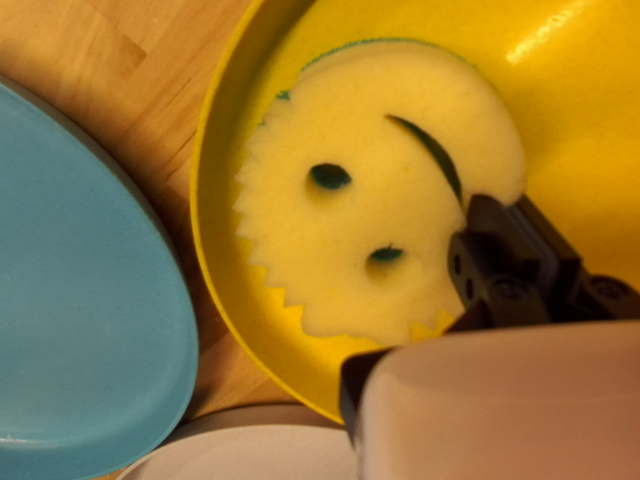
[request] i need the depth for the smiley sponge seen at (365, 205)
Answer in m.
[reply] Close to 0.156 meters.
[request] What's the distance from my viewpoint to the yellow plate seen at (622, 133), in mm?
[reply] It's 178 millimeters away.
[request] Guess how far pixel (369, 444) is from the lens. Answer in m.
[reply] Around 0.069 meters.
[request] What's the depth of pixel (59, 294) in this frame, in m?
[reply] That's 0.226 meters.
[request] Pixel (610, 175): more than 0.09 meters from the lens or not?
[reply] Yes.
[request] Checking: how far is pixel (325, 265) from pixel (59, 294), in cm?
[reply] About 14.3 centimeters, straight-line.
